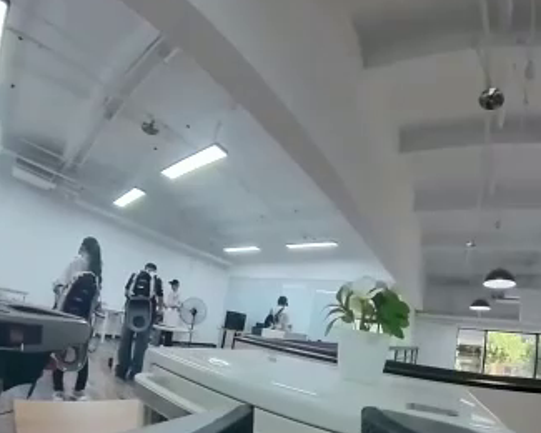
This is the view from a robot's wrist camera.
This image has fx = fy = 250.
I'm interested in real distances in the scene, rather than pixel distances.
Query: Please determine how far apart the spot at (147, 77) and the spot at (270, 124) are. A rough figure will do.
Result: 2.2m.
Query: The spot at (127, 217): more than 2.8m from the lens or not? True or false?
Result: True.
Query: What is the distance between the camera and the spot at (155, 223)? A rough figure will do.
Result: 6.2m.
